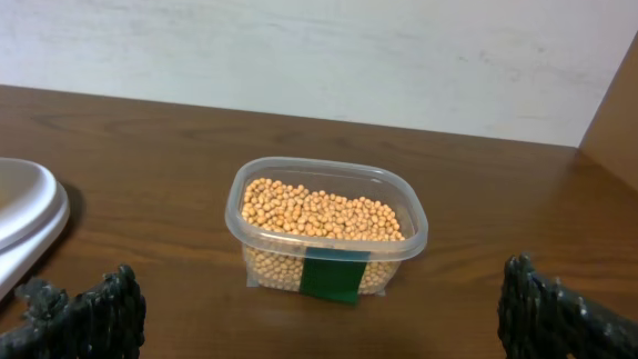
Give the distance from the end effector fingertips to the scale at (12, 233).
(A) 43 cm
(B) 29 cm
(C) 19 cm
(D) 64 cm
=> B
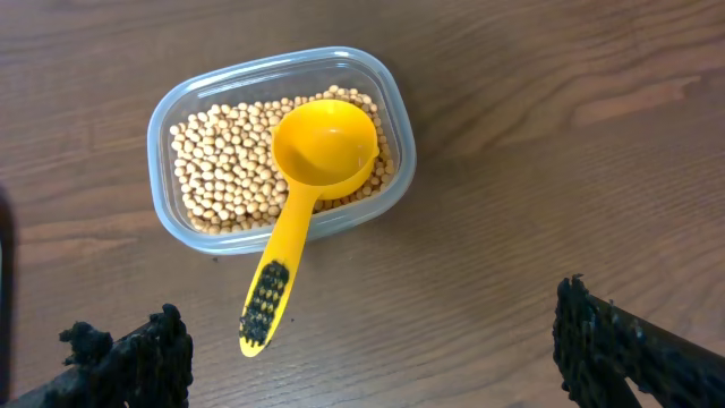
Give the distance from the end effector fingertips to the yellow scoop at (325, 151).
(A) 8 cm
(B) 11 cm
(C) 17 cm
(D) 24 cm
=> C
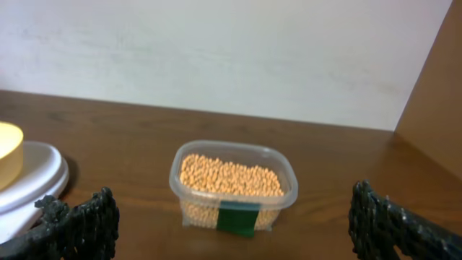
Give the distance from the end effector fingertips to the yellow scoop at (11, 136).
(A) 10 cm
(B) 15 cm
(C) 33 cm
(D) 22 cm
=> C
